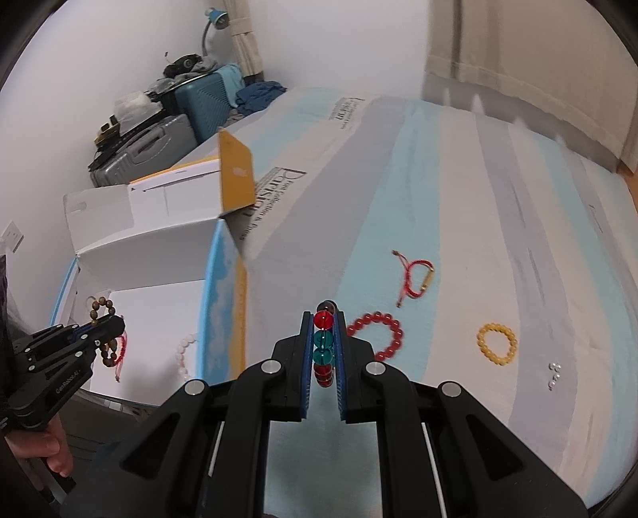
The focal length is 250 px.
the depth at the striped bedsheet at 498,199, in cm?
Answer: The depth is 48.6 centimetres.
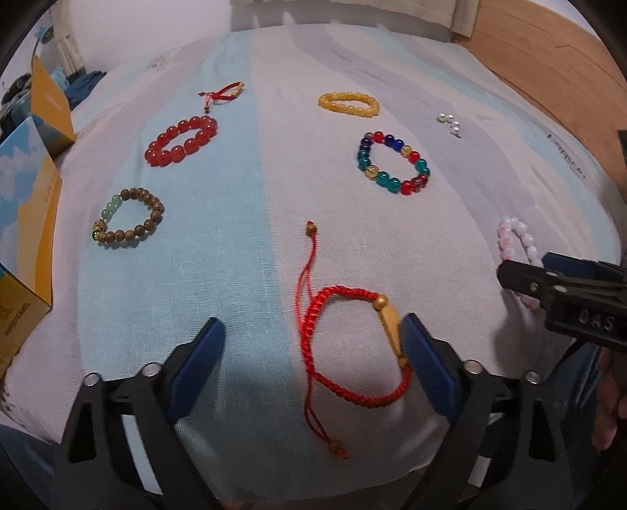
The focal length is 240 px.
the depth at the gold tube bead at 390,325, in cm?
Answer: The depth is 11.0 centimetres.
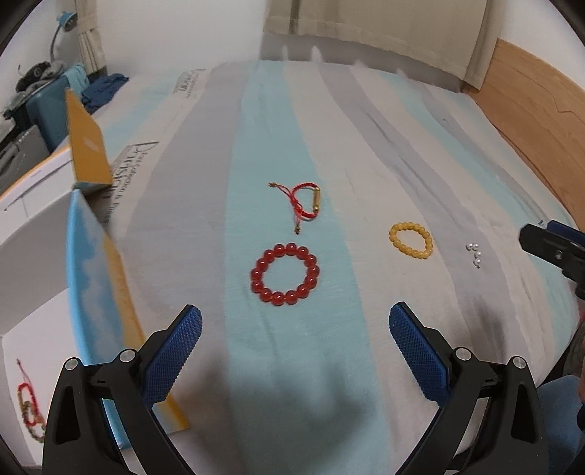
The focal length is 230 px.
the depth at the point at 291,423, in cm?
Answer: The depth is 16.1 centimetres.
